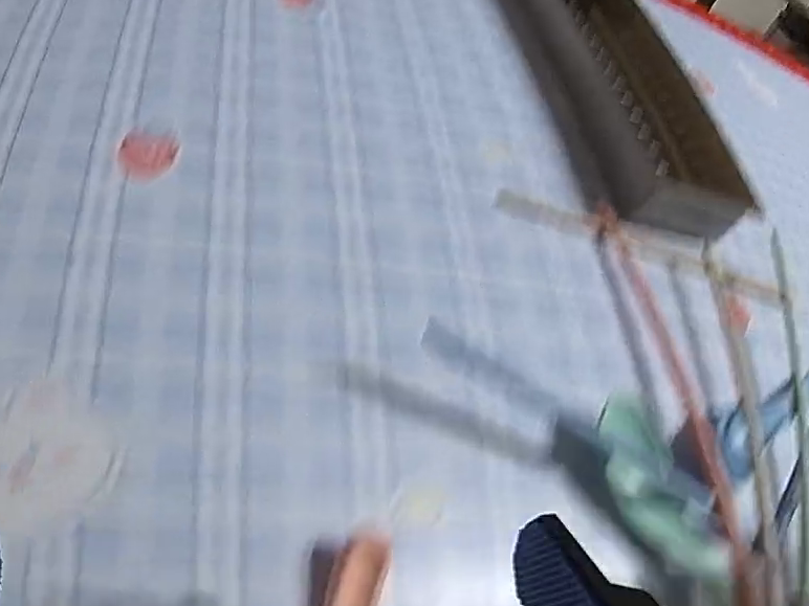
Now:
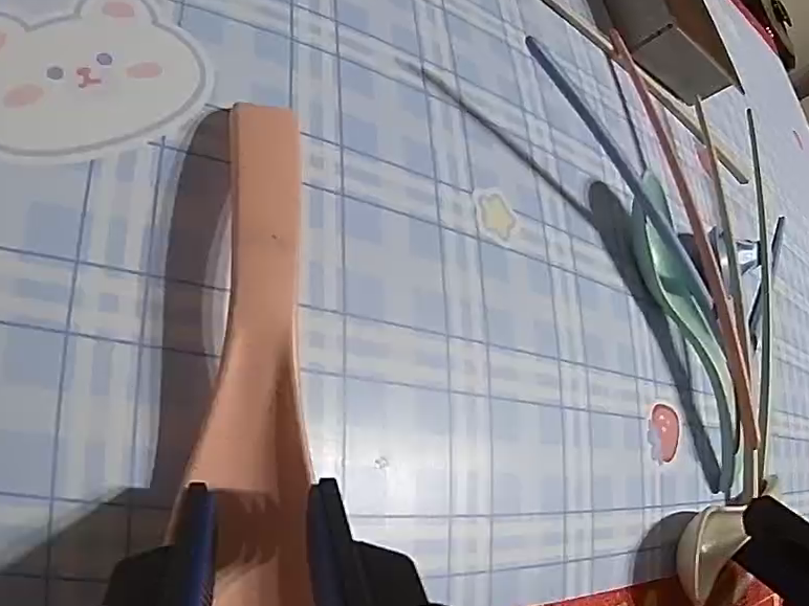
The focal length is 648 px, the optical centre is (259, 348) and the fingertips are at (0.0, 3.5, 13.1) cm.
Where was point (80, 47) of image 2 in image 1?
[13, 443]
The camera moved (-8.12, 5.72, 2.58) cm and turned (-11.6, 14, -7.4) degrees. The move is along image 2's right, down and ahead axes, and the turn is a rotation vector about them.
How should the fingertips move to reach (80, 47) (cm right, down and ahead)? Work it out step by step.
Same point in image 1: (13, 443)
Lens distortion: noticeable, but triangulation still works here
Corrected for the turn = (13, 443) rotated by (11.6, -14, 7.4) degrees = (-193, 267)
Shift in x = -193 - 80 = -273 px
Pixels from centre = -193 - 259 = -452 px
Depth = (focal length * move right - pixels from centre * move ahead) / shift = (648 * (-8.12) - (-452) * 2.58) / (-273) = (-5261.76 - (-1166.16)) / (-273) = -4095.6 / (-273) = 15.0 cm
Right of the camera ~ -4.6 cm
Down from the camera ~ -7.8 cm
Offset = (right, down, depth) - fingertips = (-4.6, -7.8, 15.0) - (0.0, 3.5, 13.1) = (-4.6, -11.3, 1.9) cm
Between the fingers? no
